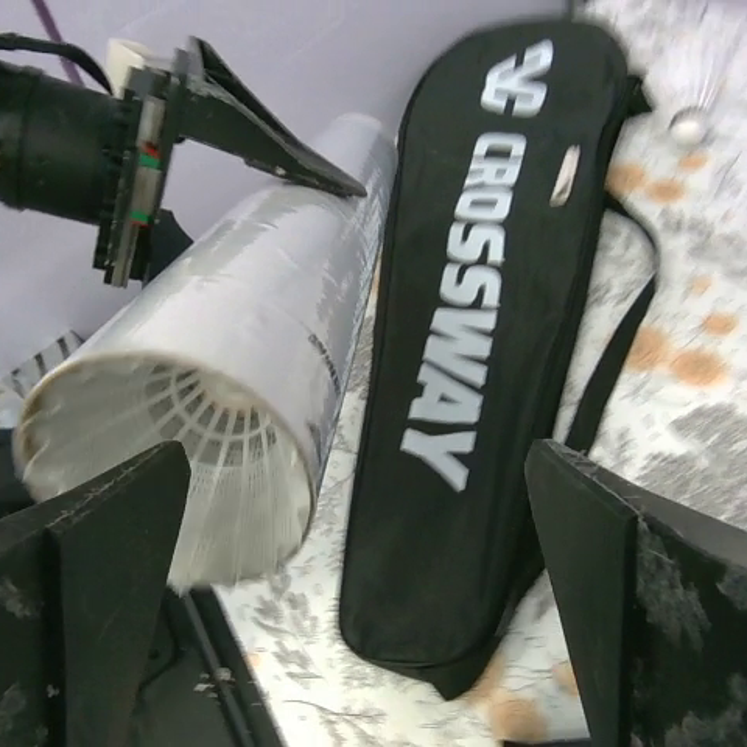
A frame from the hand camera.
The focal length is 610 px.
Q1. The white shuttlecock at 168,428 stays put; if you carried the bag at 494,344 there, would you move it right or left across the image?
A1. Left

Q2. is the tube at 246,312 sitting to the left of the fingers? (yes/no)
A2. Yes

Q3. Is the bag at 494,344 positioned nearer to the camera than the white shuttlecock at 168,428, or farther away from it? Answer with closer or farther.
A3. Farther

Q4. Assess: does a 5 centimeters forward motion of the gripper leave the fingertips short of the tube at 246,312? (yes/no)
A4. No

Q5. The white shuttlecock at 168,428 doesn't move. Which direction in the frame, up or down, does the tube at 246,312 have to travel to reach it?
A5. Down

